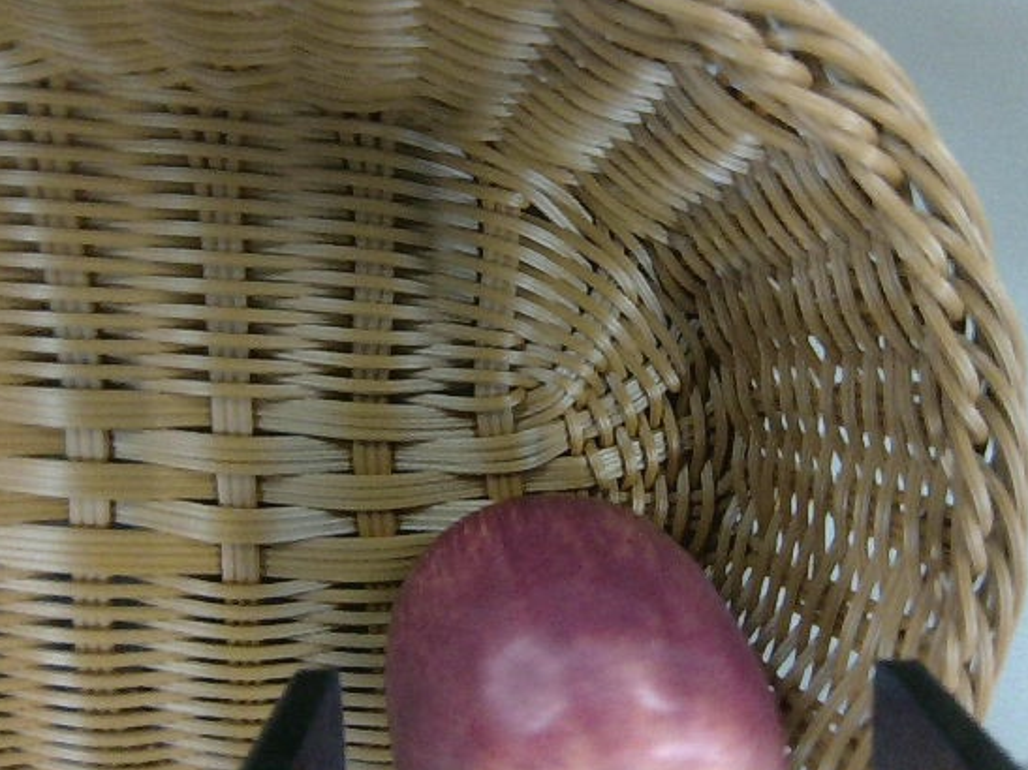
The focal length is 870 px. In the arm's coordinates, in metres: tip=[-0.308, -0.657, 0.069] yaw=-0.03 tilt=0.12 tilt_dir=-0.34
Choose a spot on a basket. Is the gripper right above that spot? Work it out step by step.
Basket: at (352, 233)
Where the gripper would land: (601, 684)
Offset right in the image ~ -0.046 m
Offset up in the image ~ 0.083 m
Image right, in the arm's axes = (cos(yaw), sin(yaw)) = (cos(-0.03), sin(-0.03)) = (1.000, -0.030)
Image up, in the arm's axes = (-sin(yaw), cos(yaw)) = (0.030, 1.000)
Move = offset right * image right + offset up * image up = -0.046 * (1.000, -0.030) + 0.083 * (0.030, 1.000) = (-0.044, 0.084) m
Goal = tip + move = (-0.308, -0.657) + (-0.044, 0.084) = (-0.352, -0.573) m
Length of the move = sqrt((-0.044)**2 + 0.084**2) = 0.095 m
Lined up (within 0.02 m)? 0.095 >= 0.02, so no
